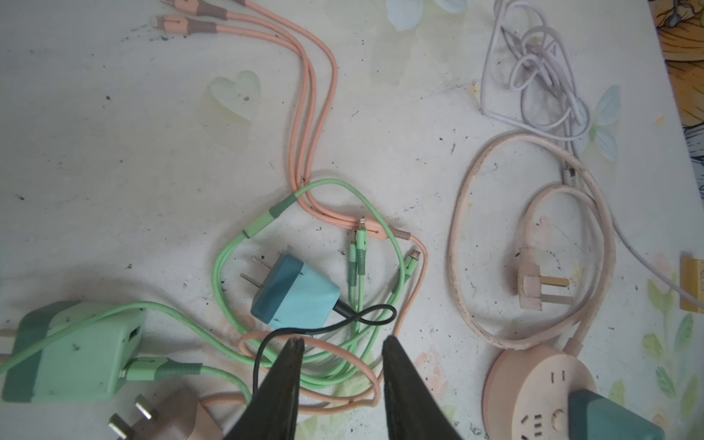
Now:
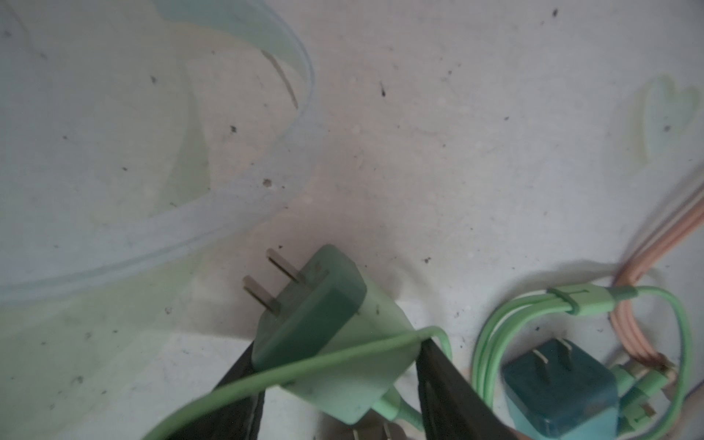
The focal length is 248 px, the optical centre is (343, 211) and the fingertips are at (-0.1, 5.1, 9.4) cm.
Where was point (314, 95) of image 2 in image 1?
out of view
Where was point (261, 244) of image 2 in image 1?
out of view
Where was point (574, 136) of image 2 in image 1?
[180, 140]
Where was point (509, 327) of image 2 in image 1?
[220, 269]
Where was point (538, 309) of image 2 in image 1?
[231, 247]
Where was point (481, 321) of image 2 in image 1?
[209, 278]
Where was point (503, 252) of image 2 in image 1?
[186, 228]
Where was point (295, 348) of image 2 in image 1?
out of view
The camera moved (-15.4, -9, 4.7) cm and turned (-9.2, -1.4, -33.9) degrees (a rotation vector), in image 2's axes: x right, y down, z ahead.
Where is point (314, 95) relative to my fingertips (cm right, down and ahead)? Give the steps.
Same point in image 1: out of view, so can't triangulate
Estimated depth ≈ 8.4 cm
Right of the camera ≈ -1.0 cm
Down from the camera ≈ -3.7 cm
Offset = (right, down, depth) - fingertips = (-1.0, -3.7, 8.4) - (-0.1, 5.1, 9.4) = (-0.9, -8.8, -1.0) cm
Would the fingertips close on that exact spot? no
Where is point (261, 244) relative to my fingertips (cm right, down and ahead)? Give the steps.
Same point in image 1: out of view, so can't triangulate
Estimated depth ≈ 9.3 cm
Right of the camera = (x - centre x) * depth / focal length = (261 - 343) * 9.3 / 248 = -3.1 cm
Down from the camera = (y - centre y) * depth / focal length = (244 - 211) * 9.3 / 248 = 1.2 cm
Offset = (right, down, depth) - fingertips = (-3.1, 1.2, 9.3) - (-0.1, 5.1, 9.4) = (-3.0, -3.9, -0.1) cm
Would the fingertips close on that exact spot? no
